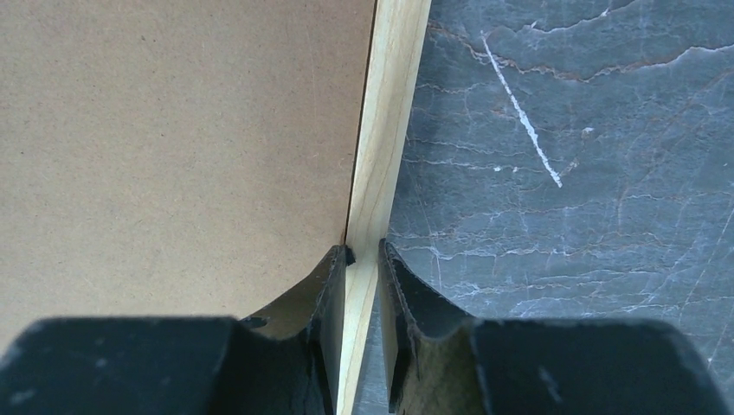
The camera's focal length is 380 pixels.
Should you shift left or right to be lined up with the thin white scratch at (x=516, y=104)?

right

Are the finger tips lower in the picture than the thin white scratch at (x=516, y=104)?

yes

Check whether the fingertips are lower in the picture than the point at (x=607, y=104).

yes

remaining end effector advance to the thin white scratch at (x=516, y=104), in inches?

1.3 in

